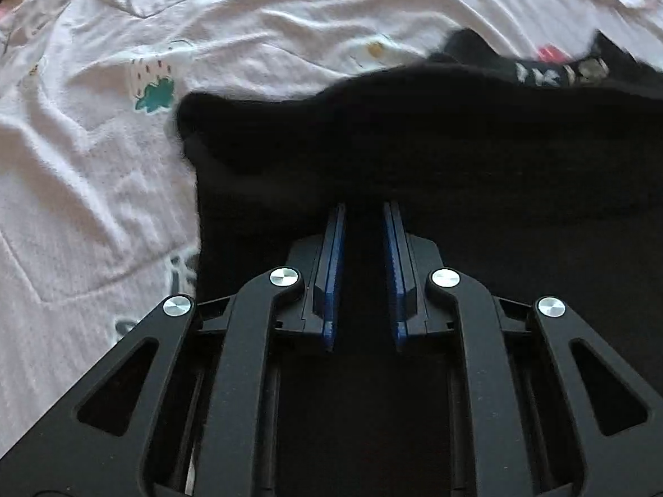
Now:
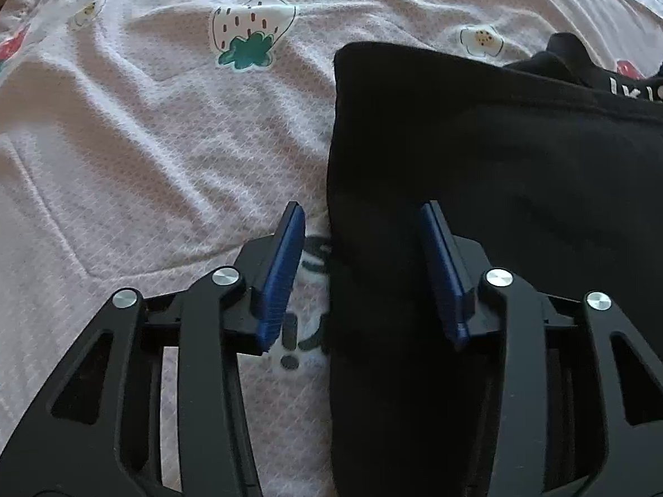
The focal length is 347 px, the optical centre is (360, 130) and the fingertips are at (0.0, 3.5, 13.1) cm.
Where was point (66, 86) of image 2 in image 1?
[18, 142]
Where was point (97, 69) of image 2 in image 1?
[40, 125]
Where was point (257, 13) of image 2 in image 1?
[163, 60]
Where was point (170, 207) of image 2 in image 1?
[96, 237]
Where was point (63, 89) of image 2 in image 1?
[16, 144]
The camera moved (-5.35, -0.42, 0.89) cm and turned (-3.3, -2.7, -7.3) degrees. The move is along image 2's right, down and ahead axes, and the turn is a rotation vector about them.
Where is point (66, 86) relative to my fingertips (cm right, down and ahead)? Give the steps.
In image 1: (18, 142)
Lens distortion: too large to triangulate
Depth by eye ≈ 16.0 cm
Right of the camera ≈ -18.7 cm
Down from the camera ≈ -2.8 cm
Offset = (right, down, depth) − fingertips = (-18.7, -2.8, 16.0) − (0.0, 3.5, 13.1) = (-18.7, -6.3, 2.9) cm
Between the fingers? no
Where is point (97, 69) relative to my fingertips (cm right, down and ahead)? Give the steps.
In image 1: (40, 125)
Lens distortion: too large to triangulate
Depth by eye ≈ 17.6 cm
Right of the camera ≈ -17.2 cm
Down from the camera ≈ -4.0 cm
Offset = (right, down, depth) − fingertips = (-17.2, -4.0, 17.6) − (0.0, 3.5, 13.1) = (-17.2, -7.5, 4.5) cm
Between the fingers? no
